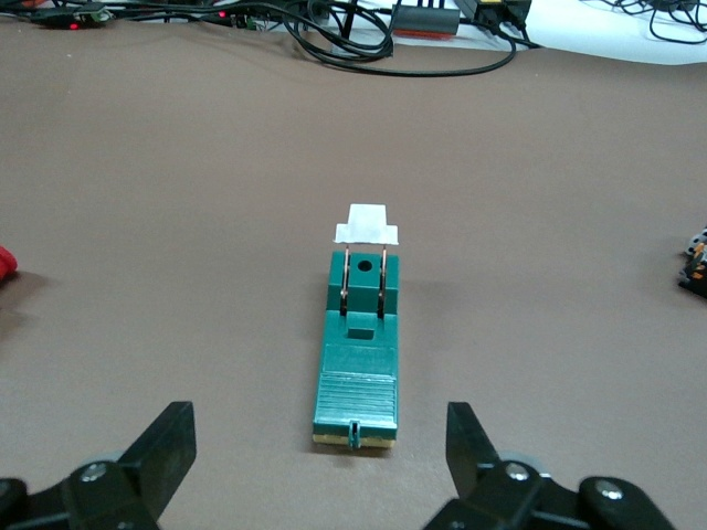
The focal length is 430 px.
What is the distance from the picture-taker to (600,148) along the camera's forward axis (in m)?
0.427

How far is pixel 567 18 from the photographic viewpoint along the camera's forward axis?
65.4 cm

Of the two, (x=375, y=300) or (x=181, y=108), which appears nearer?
(x=375, y=300)

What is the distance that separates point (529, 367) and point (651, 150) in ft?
1.003

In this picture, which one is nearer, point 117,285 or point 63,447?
point 63,447

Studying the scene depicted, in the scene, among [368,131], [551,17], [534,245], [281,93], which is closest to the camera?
[534,245]

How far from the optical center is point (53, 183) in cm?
36.1

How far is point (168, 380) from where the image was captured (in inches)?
9.99

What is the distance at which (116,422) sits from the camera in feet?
0.777

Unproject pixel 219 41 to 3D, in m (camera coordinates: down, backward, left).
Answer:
(-0.294, -0.547, 0.177)

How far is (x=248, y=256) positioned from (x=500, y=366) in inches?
7.55

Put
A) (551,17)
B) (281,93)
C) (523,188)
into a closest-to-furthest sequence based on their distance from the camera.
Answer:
(523,188) → (281,93) → (551,17)

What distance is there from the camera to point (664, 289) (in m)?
0.312

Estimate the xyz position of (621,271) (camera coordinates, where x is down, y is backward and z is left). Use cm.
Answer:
(0.1, -32.2, -20.1)

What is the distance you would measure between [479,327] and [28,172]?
39.7cm

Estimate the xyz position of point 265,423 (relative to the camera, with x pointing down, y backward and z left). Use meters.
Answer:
(0.086, -0.239, 0.051)

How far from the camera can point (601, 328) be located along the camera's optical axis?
0.945 ft

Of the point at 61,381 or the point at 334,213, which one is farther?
the point at 334,213

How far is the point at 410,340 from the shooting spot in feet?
0.908

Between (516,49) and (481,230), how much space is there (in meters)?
0.361

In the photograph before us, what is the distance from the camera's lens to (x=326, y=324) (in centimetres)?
24.7

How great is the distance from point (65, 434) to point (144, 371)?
4.9cm

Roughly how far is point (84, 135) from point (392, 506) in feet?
1.379
